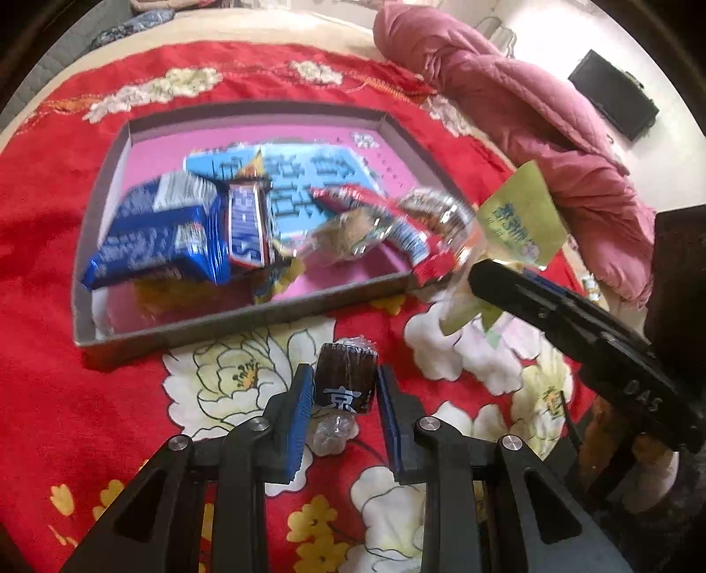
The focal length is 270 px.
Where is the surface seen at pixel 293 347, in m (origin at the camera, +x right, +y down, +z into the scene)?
(-0.029, 0.025, 0.143)

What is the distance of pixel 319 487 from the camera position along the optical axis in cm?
11.5

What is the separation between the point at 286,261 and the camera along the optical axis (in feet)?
0.43

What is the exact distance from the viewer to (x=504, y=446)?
6.2cm

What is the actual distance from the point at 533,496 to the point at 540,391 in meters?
0.18

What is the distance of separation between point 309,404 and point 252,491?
0.05 m

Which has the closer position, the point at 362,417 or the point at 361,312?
the point at 362,417

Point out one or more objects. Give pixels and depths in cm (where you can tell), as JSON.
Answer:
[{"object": "red wrapper", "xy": [375, 207], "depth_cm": 16.3}, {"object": "red floral cloth", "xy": [53, 318]}, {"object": "small dark brown wrapped candy", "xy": [345, 381], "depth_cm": 10.9}, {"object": "blue biscuit pack", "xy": [155, 238], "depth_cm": 9.0}, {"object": "green-yellow packet", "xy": [516, 221], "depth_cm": 11.2}, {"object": "grey tray", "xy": [247, 320], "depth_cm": 12.3}]

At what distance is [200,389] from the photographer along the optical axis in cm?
11.8

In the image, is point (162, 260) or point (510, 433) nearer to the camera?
point (162, 260)

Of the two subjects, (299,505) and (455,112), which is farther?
(455,112)

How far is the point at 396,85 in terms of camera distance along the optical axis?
390 mm

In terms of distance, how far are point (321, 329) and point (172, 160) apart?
0.20 m

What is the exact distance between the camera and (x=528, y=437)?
163 mm

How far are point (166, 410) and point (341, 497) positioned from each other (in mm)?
99

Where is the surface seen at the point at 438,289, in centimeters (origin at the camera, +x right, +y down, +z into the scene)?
(7.0, -1.0, 20.1)

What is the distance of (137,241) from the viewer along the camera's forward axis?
0.09 meters

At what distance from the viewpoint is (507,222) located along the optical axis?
111mm
